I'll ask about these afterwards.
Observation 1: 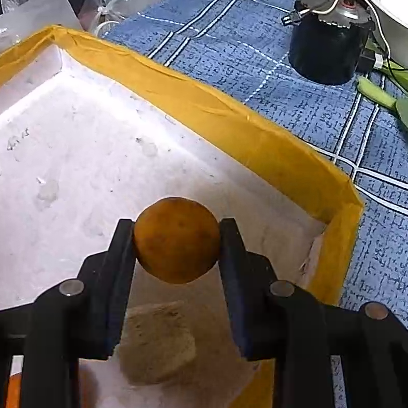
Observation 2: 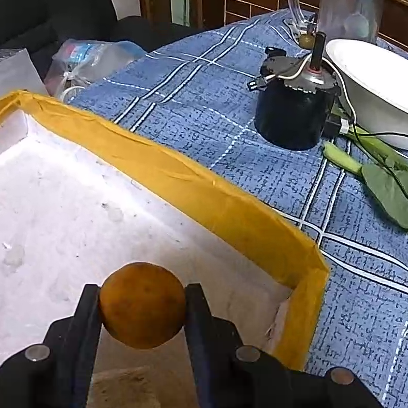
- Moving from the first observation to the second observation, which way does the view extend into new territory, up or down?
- Up.
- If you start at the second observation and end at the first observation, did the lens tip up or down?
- Down.
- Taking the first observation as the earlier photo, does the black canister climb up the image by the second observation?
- No.
